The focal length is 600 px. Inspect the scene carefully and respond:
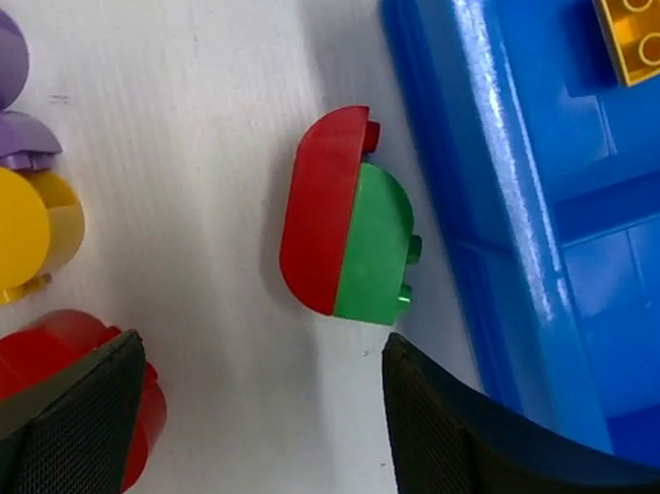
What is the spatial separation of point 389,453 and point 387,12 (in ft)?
0.515

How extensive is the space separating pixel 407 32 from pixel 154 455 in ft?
0.569

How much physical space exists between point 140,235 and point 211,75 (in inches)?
2.39

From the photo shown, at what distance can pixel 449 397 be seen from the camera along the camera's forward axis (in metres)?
0.102

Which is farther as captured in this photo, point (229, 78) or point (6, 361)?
point (229, 78)

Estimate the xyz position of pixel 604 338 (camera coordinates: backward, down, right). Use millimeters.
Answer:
(-217, 33, 98)

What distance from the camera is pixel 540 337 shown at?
0.133 metres

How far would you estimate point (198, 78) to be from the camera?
0.202 m

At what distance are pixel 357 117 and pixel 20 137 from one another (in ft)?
0.329

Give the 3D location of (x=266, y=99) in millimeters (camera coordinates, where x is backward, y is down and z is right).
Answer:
(-204, -50, -22)

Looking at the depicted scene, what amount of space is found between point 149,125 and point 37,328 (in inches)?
3.05

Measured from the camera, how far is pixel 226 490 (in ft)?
0.722

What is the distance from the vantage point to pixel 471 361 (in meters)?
0.220

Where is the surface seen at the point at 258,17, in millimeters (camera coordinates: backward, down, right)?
(-201, -76, -24)

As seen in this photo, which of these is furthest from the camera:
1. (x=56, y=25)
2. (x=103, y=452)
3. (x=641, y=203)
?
(x=56, y=25)

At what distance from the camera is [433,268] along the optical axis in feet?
0.706

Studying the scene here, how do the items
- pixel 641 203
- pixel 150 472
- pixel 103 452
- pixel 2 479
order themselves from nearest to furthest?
pixel 2 479, pixel 103 452, pixel 641 203, pixel 150 472

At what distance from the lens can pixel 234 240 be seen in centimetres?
20.9

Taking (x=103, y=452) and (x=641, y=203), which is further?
(x=641, y=203)

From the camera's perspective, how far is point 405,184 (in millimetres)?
211

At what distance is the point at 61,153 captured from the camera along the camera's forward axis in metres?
0.201

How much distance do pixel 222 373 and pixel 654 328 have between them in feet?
0.512
